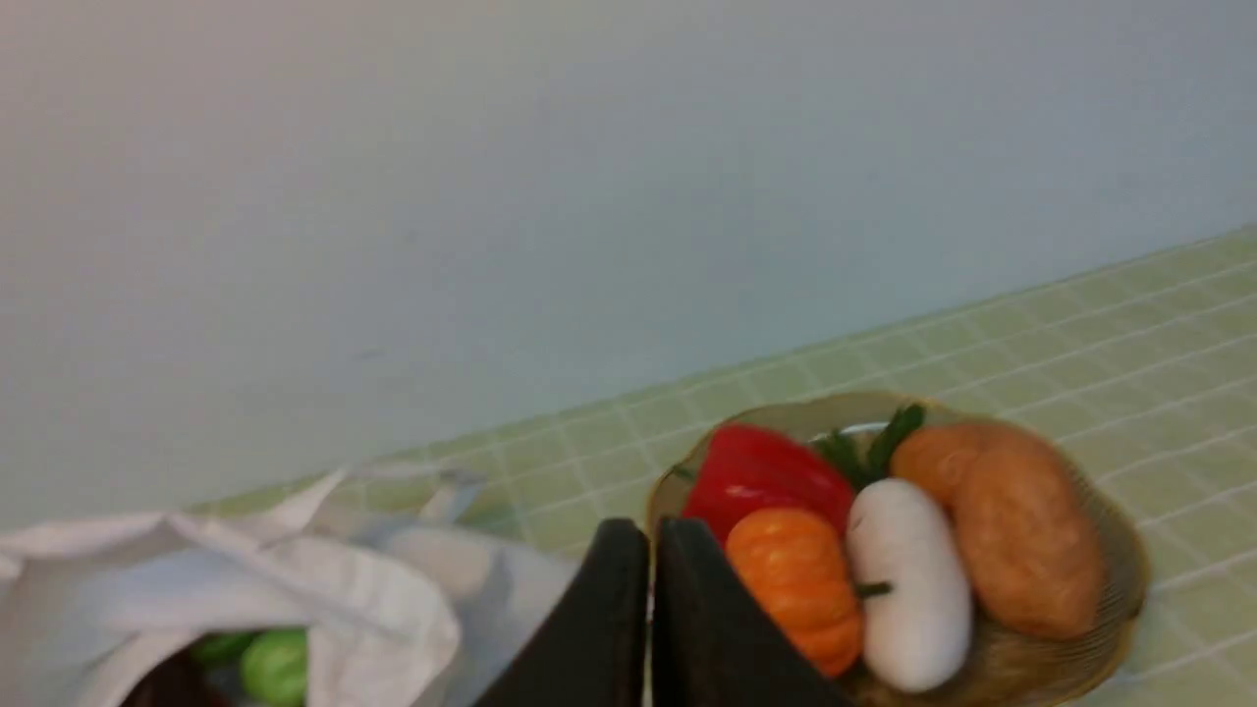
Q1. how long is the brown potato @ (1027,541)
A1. The estimate for the length of the brown potato @ (1027,541) is 9.8 cm.

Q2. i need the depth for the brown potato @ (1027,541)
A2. Relative to the camera, the brown potato @ (1027,541) sits at a depth of 41.0 cm.

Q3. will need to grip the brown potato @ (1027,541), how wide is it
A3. The brown potato @ (1027,541) has a width of 6.1 cm.

